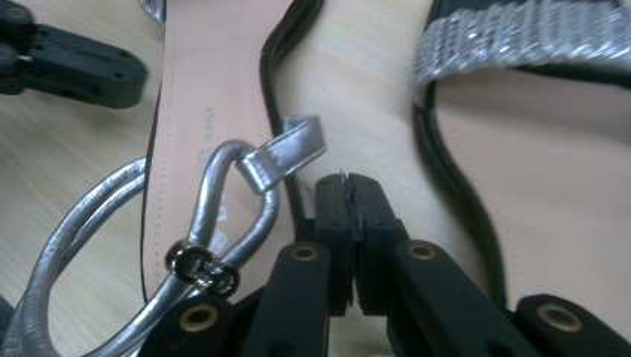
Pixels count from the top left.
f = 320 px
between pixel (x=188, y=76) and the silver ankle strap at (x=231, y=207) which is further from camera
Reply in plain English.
Comparing the silver ankle strap at (x=231, y=207) and pixel (x=188, y=76), the more distant object is pixel (x=188, y=76).
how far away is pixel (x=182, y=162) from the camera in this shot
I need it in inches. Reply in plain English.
The camera sees pixel (x=182, y=162) at a depth of 4.4 inches.
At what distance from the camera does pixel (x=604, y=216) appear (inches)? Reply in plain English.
Along the camera's viewing axis, pixel (x=604, y=216) is 4.7 inches out.
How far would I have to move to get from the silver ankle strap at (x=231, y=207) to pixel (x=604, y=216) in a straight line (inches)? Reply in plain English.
From the silver ankle strap at (x=231, y=207) to pixel (x=604, y=216) it is 5.3 inches.
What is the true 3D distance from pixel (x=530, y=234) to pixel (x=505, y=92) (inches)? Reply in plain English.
The straight-line distance between pixel (x=530, y=234) and pixel (x=505, y=92) is 2.4 inches.
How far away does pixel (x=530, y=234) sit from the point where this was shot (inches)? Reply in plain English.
The distance from the camera to pixel (x=530, y=234) is 4.7 inches.
